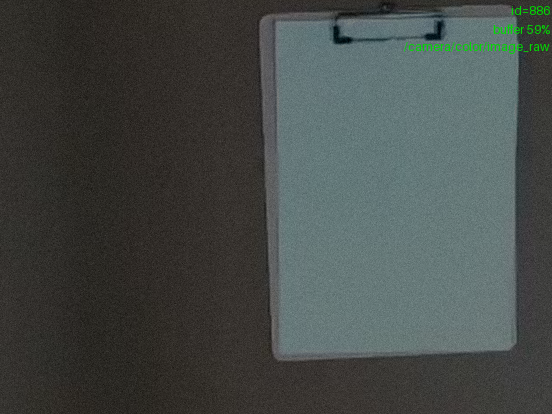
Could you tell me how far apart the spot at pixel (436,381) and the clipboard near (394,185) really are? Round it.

0.18 metres

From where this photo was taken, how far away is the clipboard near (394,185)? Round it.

0.61 metres

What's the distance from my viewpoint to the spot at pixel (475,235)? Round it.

0.62 metres

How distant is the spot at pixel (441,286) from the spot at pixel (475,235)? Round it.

0.05 metres

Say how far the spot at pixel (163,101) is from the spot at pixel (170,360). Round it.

0.23 metres

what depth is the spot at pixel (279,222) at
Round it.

0.61 metres

